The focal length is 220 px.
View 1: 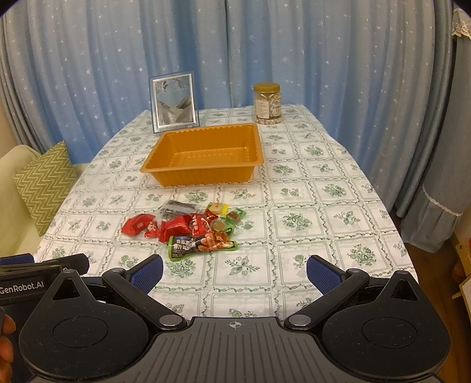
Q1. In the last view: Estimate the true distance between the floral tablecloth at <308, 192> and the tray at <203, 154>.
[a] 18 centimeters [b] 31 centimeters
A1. b

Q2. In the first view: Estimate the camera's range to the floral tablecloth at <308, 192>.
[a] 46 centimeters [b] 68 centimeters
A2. a

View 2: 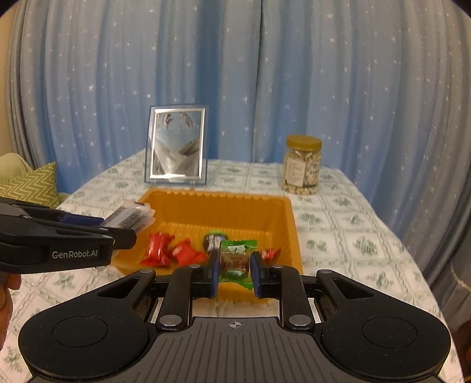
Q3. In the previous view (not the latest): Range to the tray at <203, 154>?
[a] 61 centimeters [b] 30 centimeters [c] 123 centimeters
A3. a

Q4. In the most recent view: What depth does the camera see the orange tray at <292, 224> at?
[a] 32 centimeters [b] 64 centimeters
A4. a

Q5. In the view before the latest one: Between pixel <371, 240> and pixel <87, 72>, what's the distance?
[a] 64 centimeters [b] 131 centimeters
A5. b

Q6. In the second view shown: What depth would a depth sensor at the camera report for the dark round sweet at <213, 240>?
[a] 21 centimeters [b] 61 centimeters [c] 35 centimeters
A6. c

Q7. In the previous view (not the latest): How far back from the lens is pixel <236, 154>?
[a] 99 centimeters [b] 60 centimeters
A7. b

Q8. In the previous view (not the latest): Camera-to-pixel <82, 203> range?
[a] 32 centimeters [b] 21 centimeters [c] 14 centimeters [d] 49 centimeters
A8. d

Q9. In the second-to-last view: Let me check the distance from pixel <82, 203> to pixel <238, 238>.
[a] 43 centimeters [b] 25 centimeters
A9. a

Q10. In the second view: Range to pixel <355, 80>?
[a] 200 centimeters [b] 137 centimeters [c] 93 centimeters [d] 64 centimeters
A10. d

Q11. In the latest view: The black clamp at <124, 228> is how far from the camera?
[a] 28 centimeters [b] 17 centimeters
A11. b

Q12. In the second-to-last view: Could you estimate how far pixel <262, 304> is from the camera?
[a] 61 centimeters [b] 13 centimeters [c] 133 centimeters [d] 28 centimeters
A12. d

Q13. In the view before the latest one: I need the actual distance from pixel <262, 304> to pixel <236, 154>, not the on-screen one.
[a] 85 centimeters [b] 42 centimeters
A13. b

